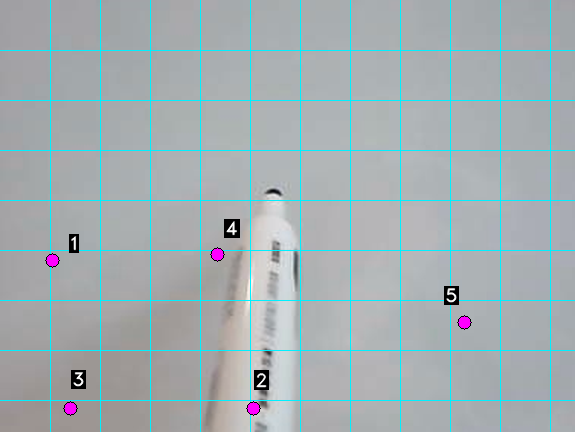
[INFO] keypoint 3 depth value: 285 mm.
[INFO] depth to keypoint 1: 272 mm.
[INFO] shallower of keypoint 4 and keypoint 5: Keypoint 5.
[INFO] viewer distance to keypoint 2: 114 mm.
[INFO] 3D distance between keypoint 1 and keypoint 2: 181 mm.
